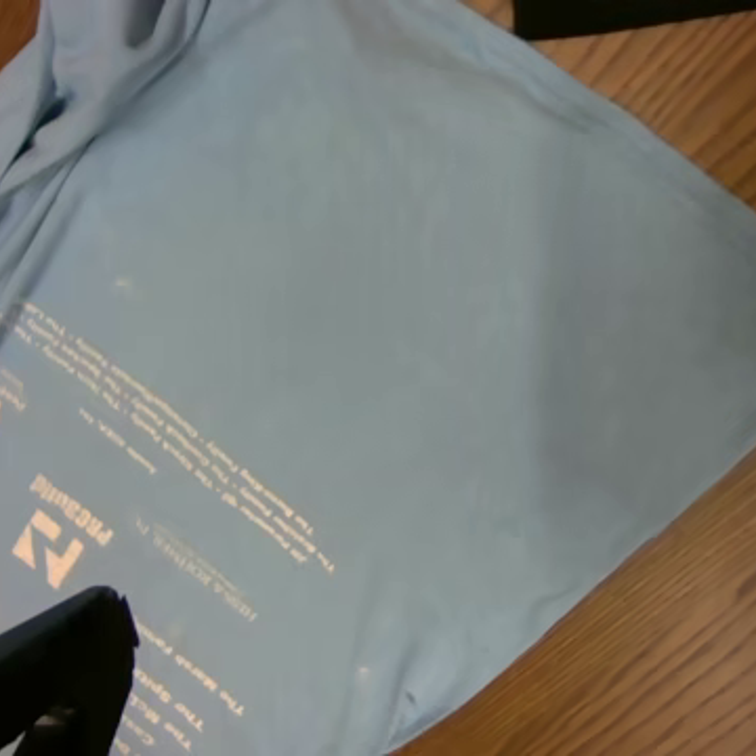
What is the projected distance from the fingertips to the cloth at 326,334 along the approach direction in millimeters? Roughly is fine.
Around 235 millimetres to go.
quick check: the cloth at 326,334 left or right of the tool tip
Going by the photo, left.
